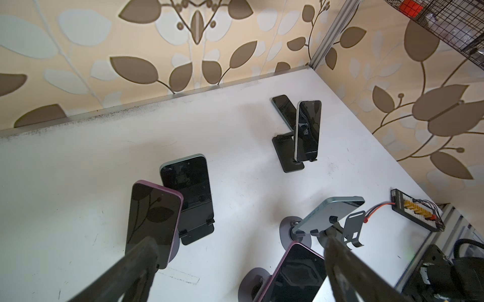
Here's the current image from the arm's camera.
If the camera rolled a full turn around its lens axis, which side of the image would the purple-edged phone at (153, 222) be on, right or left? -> Left.
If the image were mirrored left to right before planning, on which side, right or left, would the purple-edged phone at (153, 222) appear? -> Right.
